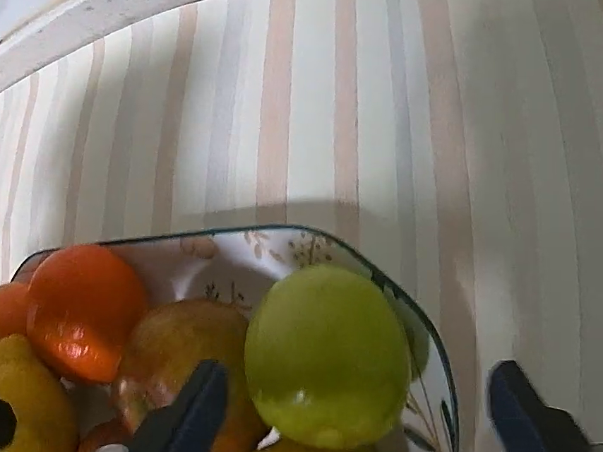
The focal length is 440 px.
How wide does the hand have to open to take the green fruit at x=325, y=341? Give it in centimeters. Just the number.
5.0
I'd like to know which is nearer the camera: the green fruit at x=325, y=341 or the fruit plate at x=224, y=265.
green fruit
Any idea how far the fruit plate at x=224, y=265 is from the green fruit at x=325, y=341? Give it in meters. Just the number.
0.078
